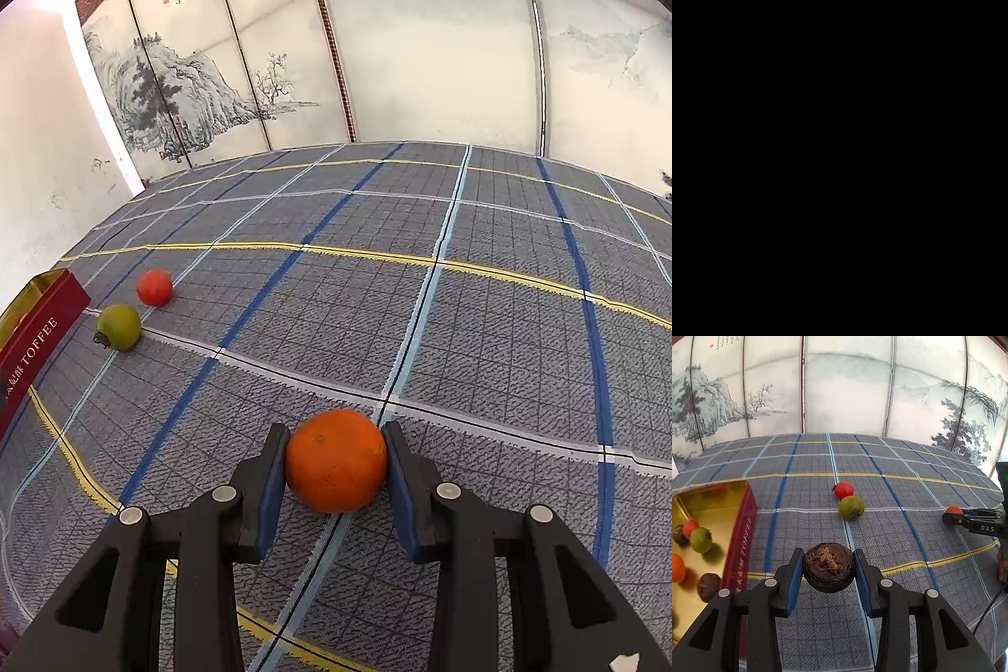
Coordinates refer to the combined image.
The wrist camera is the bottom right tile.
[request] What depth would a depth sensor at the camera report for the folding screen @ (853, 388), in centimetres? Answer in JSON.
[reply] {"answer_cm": 71.2}
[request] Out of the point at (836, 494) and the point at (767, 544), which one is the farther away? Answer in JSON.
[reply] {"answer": "point at (836, 494)"}
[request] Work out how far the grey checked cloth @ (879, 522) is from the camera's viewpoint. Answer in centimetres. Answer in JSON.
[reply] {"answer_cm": 23.5}
